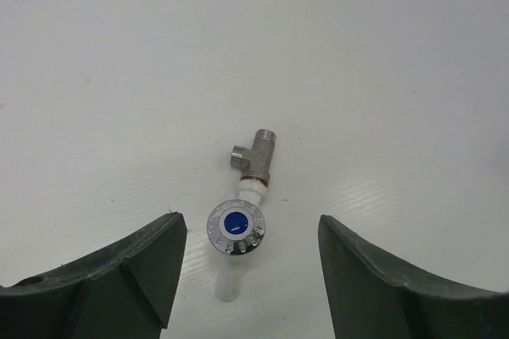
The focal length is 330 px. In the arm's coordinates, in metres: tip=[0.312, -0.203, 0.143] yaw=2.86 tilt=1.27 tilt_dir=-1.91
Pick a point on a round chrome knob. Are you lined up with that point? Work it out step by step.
Round chrome knob: at (236, 228)
Where the gripper would land if it went straight down: (237, 243)
Gap right in the image ≈ -0.002 m
Gap up in the image ≈ 0.010 m
Image right, in the arm's axes = (cos(yaw), sin(yaw)) = (cos(2.86), sin(2.86)) = (-0.961, 0.278)
Image up, in the arm's axes = (-sin(yaw), cos(yaw)) = (-0.278, -0.961)
Move = gap right × image right + gap up × image up = -0.002 × (-0.961, 0.278) + 0.010 × (-0.278, -0.961) = (-0.001, -0.010) m
Target = tip + move = (0.312, -0.203) + (-0.001, -0.010) = (0.311, -0.213) m
Length of the move = √((-0.001)² + (-0.010)²) = 0.010 m
Lined up (within 0.02 m)? 0.010 < 0.02, so yes
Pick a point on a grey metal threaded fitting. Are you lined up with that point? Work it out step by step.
Grey metal threaded fitting: at (254, 156)
Where the gripper would land if it went straight down: (237, 243)
Gap right in the image ≈ 0.018 m
Gap up in the image ≈ 0.090 m
Image right, in the arm's axes = (cos(yaw), sin(yaw)) = (cos(2.86), sin(2.86)) = (-0.961, 0.278)
Image up, in the arm's axes = (-sin(yaw), cos(yaw)) = (-0.278, -0.961)
Move = gap right × image right + gap up × image up = 0.018 × (-0.961, 0.278) + 0.090 × (-0.278, -0.961) = (-0.042, -0.081) m
Target = tip + move = (0.312, -0.203) + (-0.042, -0.081) = (0.270, -0.284) m
Length of the move = √((-0.042)² + (-0.081)²) = 0.091 m
Lined up (within 0.02 m)? 0.091 ≥ 0.02, so no
